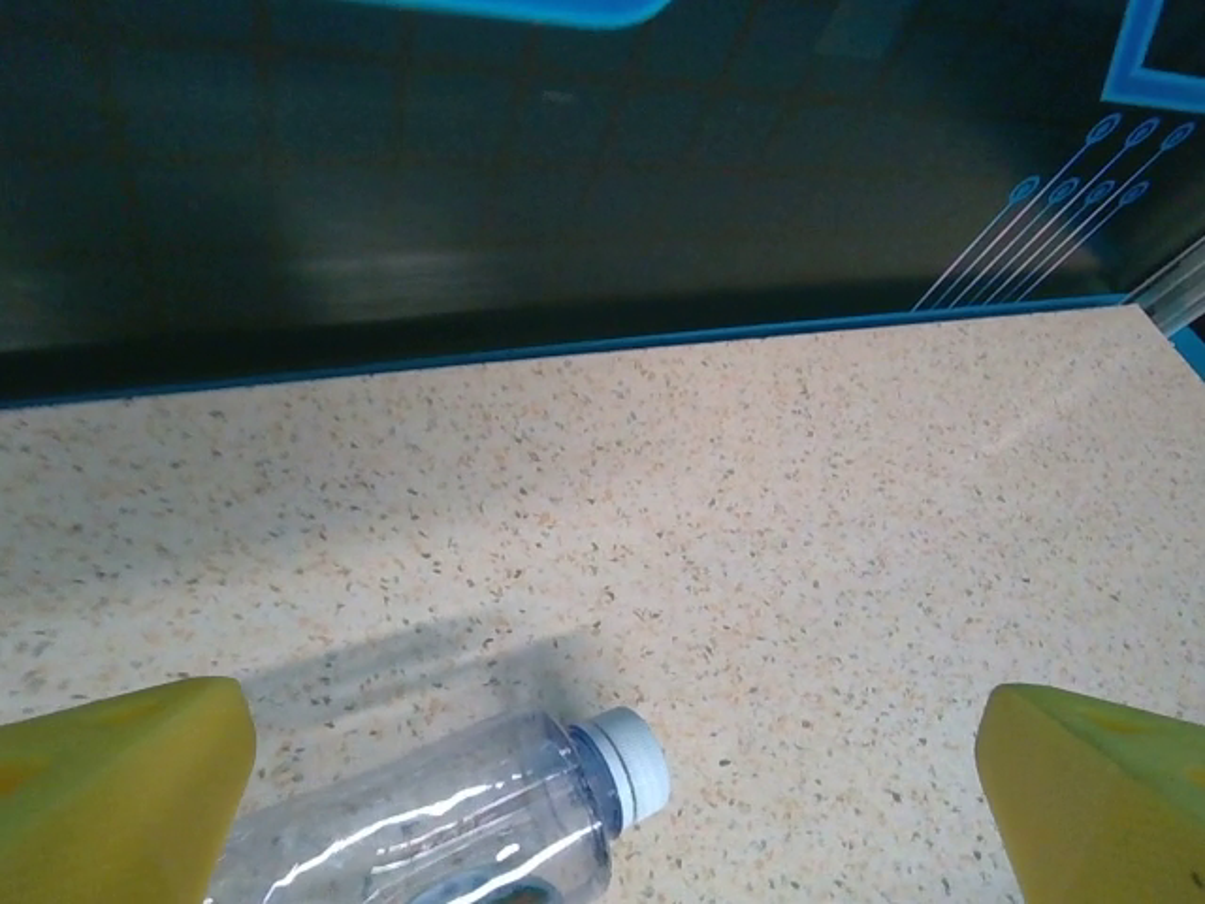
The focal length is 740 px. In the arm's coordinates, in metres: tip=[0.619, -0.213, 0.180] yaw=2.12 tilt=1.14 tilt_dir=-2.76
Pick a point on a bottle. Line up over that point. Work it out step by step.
Bottle: at (509, 810)
Spot straight below the gripper: (431, 869)
Offset right in the picture ~ 0.013 m
Offset up in the picture ~ 0.010 m
Picture right, in the arm's axes = (cos(yaw), sin(yaw)) = (cos(2.12), sin(2.12)) = (-0.522, 0.853)
Picture up, in the arm's axes = (-sin(yaw), cos(yaw)) = (-0.853, -0.522)
Move = offset right * picture right + offset up * picture up = 0.013 * (-0.522, 0.853) + 0.010 * (-0.853, -0.522) = (-0.015, 0.006) m
New position = tip + move = (0.619, -0.213) + (-0.015, 0.006) = (0.604, -0.207) m
Length of the move = sqrt((-0.015)**2 + 0.006**2) = 0.016 m
Already lined up (within 0.02 m)? 0.016 < 0.02, so yes
